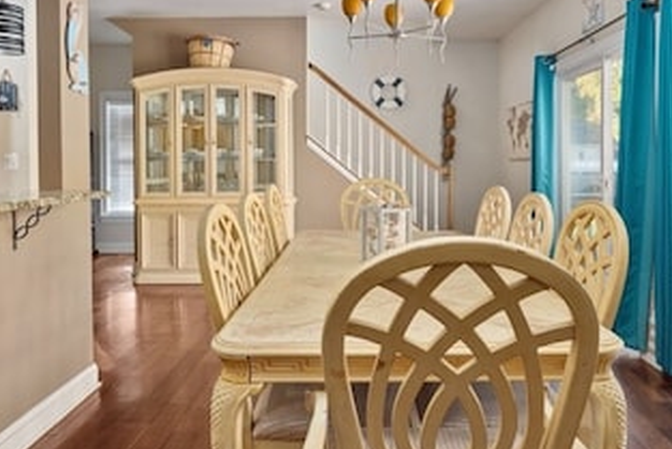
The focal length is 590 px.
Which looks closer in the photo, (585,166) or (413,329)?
(413,329)

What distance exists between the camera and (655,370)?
124 inches

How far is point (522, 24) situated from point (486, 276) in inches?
214

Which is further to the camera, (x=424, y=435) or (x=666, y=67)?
(x=666, y=67)

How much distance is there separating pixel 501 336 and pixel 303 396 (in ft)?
2.09

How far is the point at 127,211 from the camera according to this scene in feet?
23.4

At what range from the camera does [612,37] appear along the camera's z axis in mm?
3706

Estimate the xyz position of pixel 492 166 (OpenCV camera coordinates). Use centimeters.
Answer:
(183, -70, 670)

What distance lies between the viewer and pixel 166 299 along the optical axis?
4.83m

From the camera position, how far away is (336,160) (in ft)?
18.9

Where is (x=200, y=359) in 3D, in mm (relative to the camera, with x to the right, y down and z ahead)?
(-754, 742, 3432)

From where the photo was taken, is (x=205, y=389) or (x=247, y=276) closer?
(x=247, y=276)

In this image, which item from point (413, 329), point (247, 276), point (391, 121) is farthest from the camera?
point (391, 121)

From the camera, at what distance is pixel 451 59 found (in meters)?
6.56

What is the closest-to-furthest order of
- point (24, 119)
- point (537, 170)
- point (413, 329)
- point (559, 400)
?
point (559, 400), point (413, 329), point (24, 119), point (537, 170)

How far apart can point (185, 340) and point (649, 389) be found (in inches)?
103

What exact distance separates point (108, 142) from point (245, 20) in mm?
2524

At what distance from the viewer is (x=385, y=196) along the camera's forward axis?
13.2 feet

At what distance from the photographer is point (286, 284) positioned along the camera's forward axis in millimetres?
1922

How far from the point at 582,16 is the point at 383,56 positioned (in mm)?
2766

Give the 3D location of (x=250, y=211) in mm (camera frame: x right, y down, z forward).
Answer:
(-339, -62, 2364)

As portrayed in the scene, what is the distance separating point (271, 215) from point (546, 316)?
4.89 ft

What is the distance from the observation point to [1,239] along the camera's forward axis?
2302 millimetres
